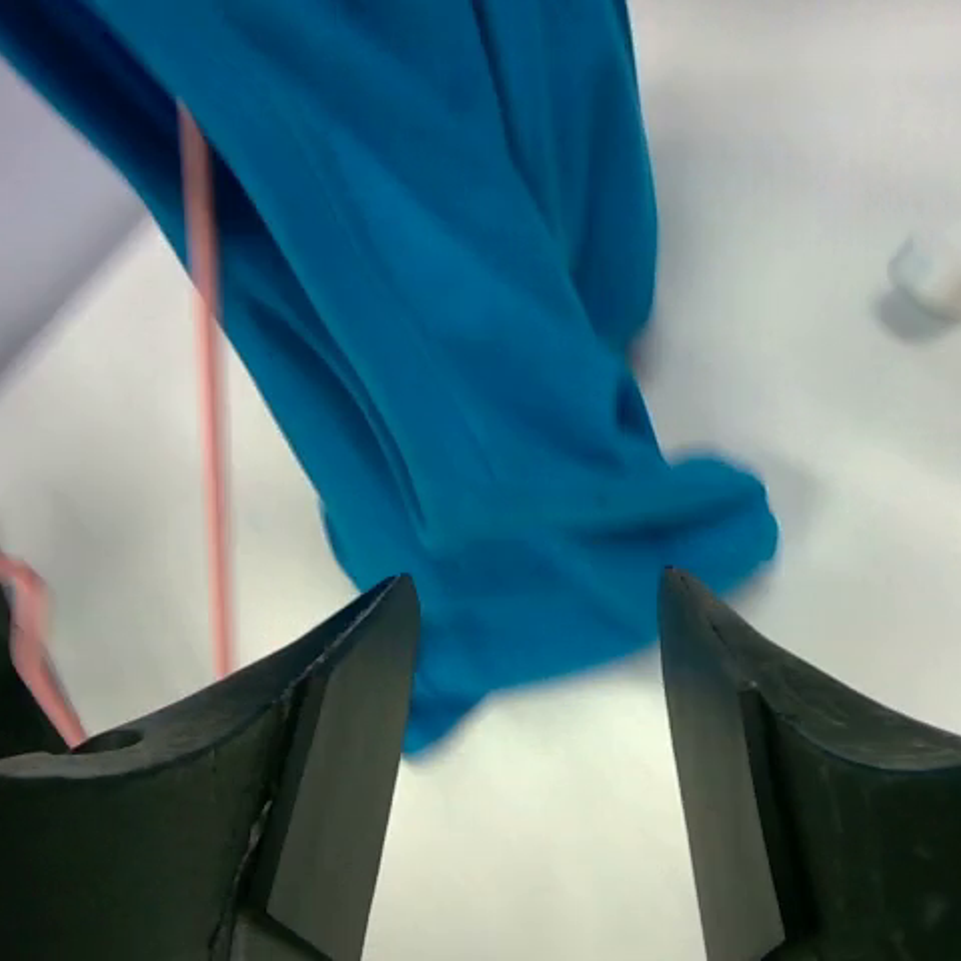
Operator: 10 centimeters forward along the gripper axis — would that still leave it short of the blue fabric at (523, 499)? Yes or no?
Robot: no
Operator: Is the blue fabric left or right of the gripper, and by how much?
Robot: 0.7 centimeters to the left
